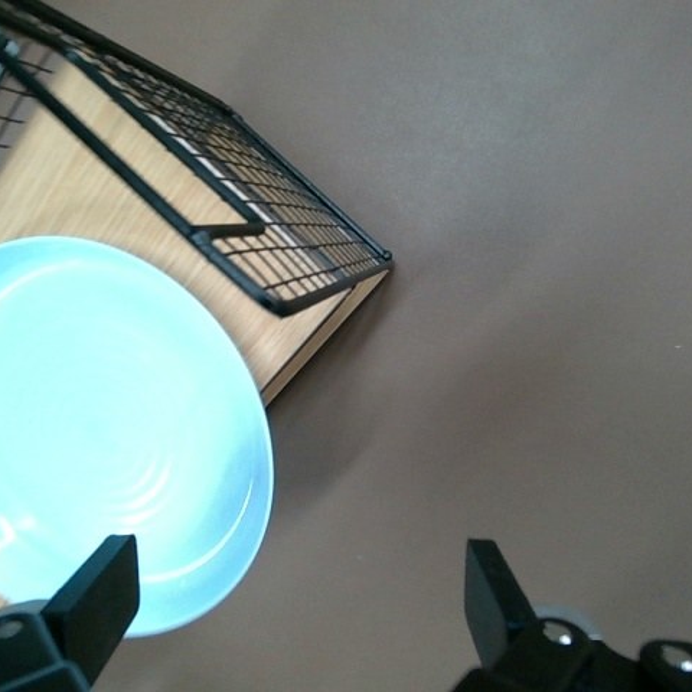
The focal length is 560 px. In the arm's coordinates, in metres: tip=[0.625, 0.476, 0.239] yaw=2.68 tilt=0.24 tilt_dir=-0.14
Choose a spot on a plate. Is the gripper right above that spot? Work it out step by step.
Plate: pixel (78, 404)
Spot straight below the gripper: (403, 367)
Error right in the picture: about -0.134 m
Error up in the picture: about 0.015 m, ignoring height (the point only appears below the landing spot because of the viewpoint)
Picture right, in the arm's axes = (cos(yaw), sin(yaw)) = (cos(2.68), sin(2.68)) = (-0.895, 0.445)
Picture up, in the arm's axes = (-sin(yaw), cos(yaw)) = (-0.445, -0.895)
Move = error right * picture right + error up * picture up = -0.134 * (-0.895, 0.445) + 0.015 * (-0.445, -0.895) = (0.113, -0.073) m
New position = tip + move = (0.625, 0.476) + (0.113, -0.073) = (0.738, 0.403) m
Length of the move = sqrt(0.113^2 + (-0.073)^2) = 0.135 m
Lined up (within 0.02 m)? 0.135 >= 0.02, so no
